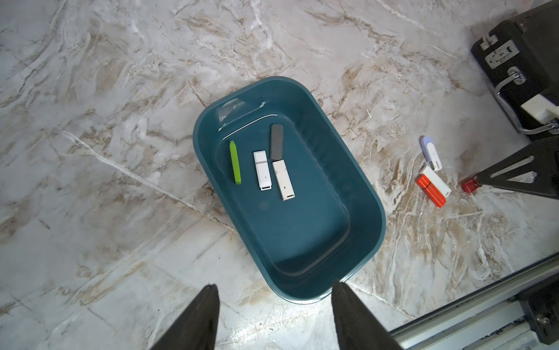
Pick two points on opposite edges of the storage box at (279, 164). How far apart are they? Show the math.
True size: about 24.2 cm
Edge pixels: (237, 90), (345, 280)
Apparent size = sqrt((345 - 237)^2 + (280 - 90)^2) = 219 px
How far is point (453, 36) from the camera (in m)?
0.421
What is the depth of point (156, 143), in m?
0.277
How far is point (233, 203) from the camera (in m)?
0.267
